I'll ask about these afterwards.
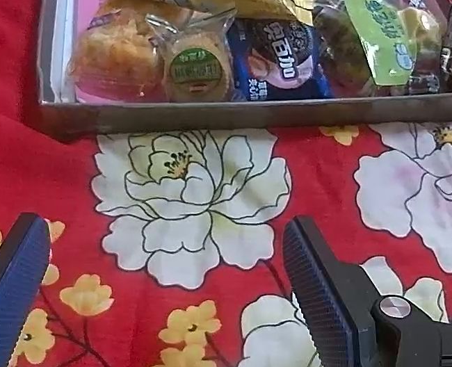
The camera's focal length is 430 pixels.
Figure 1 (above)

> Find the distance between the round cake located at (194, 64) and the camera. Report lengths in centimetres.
20
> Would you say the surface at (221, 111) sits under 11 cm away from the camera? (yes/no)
No.
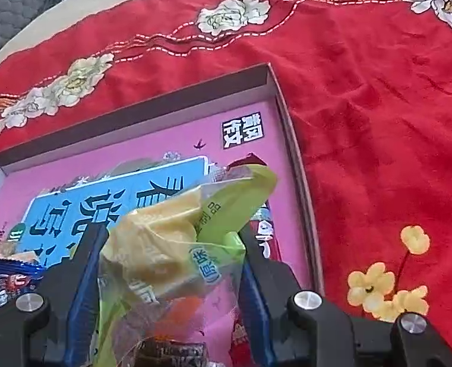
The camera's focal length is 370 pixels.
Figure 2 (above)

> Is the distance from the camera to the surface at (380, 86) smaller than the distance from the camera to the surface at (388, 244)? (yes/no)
No.
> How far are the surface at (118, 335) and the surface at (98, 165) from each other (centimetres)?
21
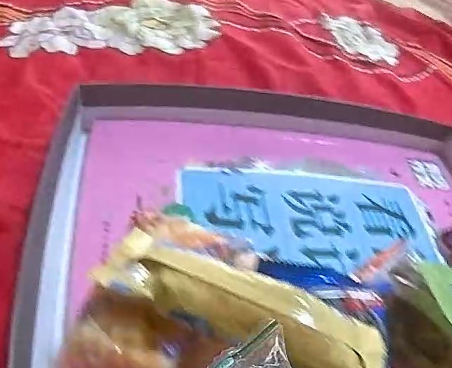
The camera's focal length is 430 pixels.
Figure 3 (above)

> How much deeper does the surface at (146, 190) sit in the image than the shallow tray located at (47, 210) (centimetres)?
4
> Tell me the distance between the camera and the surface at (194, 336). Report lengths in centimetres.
15
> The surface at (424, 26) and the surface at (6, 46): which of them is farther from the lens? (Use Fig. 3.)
surface at (424, 26)
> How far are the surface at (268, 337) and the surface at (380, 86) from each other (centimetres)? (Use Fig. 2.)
22
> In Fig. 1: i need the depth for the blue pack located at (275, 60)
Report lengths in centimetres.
23
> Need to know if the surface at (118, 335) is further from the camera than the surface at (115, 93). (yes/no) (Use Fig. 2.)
No.
